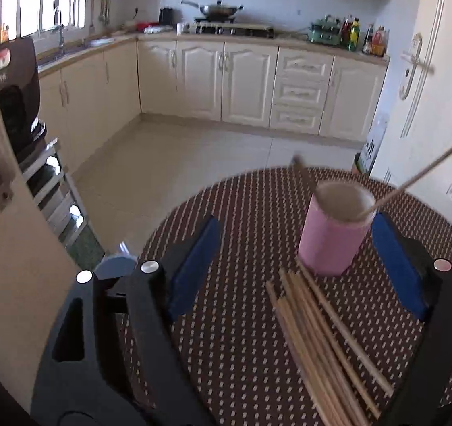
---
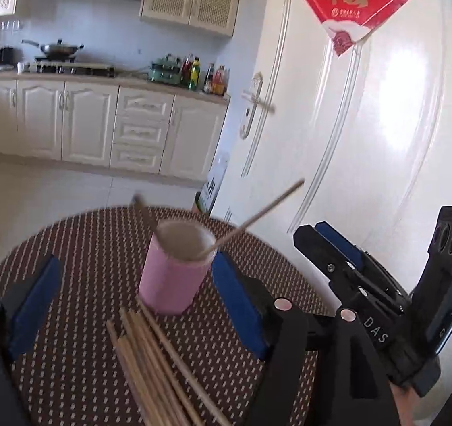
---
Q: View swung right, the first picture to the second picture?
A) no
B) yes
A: B)
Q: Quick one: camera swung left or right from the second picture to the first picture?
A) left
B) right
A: A)
